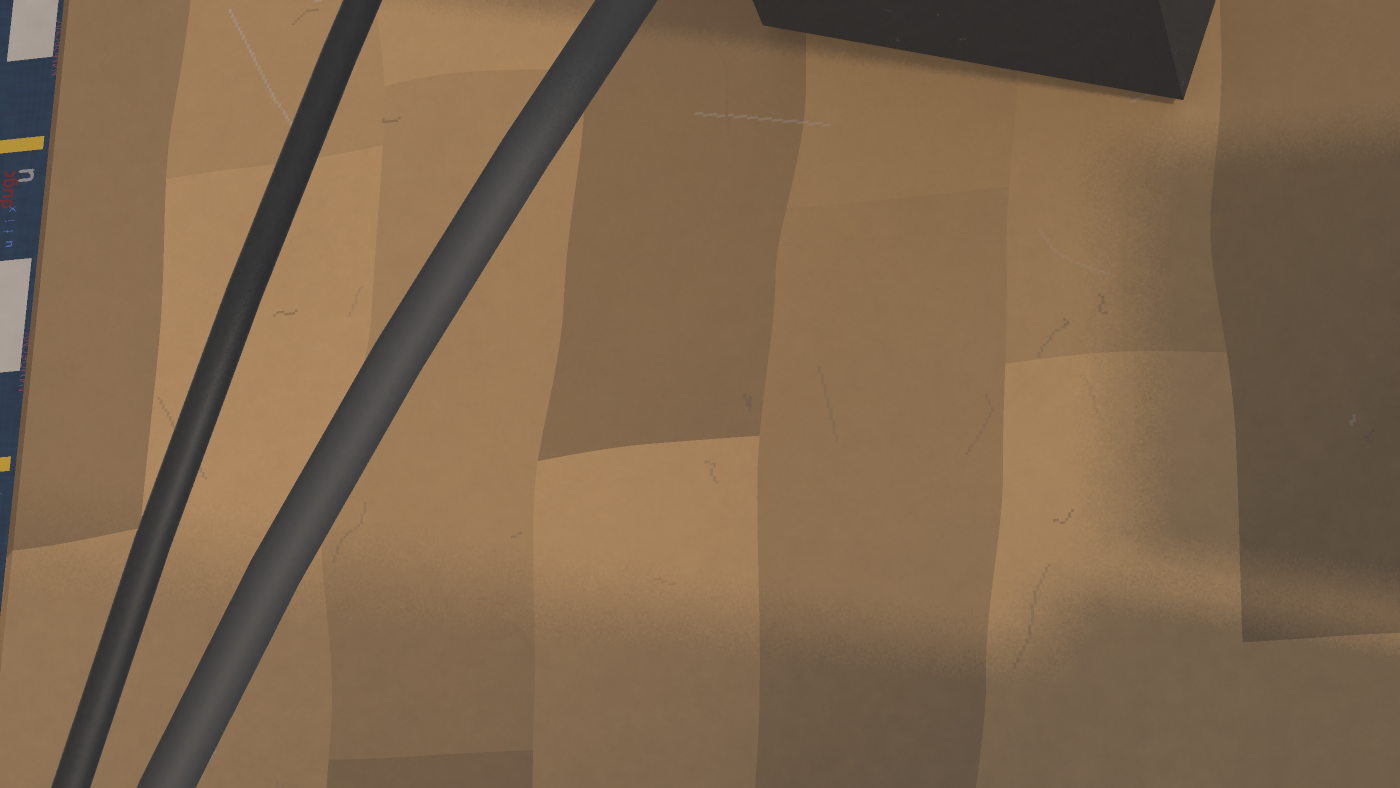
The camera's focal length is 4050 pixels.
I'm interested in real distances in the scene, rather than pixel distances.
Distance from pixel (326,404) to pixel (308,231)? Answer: 36 mm
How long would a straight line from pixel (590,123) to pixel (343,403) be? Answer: 353 mm
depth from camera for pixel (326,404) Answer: 721 mm
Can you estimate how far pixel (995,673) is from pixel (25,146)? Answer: 1171 mm
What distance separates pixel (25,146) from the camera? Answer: 1776 mm
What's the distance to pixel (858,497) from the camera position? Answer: 688 mm
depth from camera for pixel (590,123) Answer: 734 mm
